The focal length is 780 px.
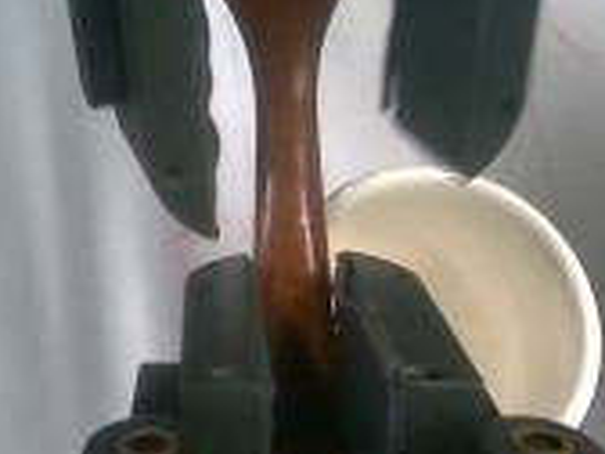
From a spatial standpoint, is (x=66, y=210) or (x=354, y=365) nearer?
(x=354, y=365)

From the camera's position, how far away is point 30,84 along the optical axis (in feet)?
0.742

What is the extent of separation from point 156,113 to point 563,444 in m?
0.067

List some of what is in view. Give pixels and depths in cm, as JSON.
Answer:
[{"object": "cup", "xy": [498, 293], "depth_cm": 17.0}]

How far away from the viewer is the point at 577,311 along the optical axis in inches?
6.14

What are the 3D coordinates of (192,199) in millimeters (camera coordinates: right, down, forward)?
(-14, -3, 99)

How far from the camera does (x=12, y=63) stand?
0.747ft

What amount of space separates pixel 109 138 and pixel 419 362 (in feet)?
0.542

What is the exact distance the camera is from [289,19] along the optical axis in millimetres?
103

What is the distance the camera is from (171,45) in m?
0.106

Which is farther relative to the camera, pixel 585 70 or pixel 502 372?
pixel 585 70

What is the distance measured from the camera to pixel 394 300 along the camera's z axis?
0.311ft

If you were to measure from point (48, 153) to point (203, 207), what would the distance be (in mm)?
134

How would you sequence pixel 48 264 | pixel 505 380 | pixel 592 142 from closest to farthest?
pixel 505 380 → pixel 48 264 → pixel 592 142

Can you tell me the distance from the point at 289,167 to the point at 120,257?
121 millimetres

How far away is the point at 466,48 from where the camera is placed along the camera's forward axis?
118 millimetres

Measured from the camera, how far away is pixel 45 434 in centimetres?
19.1

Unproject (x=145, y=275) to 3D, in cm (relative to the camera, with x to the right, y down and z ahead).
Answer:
(-4.4, 1.4, 21.3)
